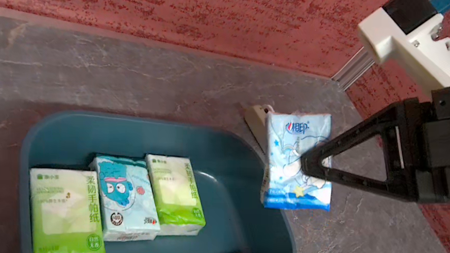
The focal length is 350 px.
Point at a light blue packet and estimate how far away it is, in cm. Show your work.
Pixel: (288, 138)
Edge pixels: (296, 208), (298, 113)
Size in the image = √((298 − 296)² + (208 − 113)²) = 95 px
True size ≈ 7.2 cm
Depth = focal length × true size / size in the image = 350 × 7.2 / 95 = 26.5 cm
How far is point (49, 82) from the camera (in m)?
0.375
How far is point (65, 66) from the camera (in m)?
0.399
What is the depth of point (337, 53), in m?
0.795
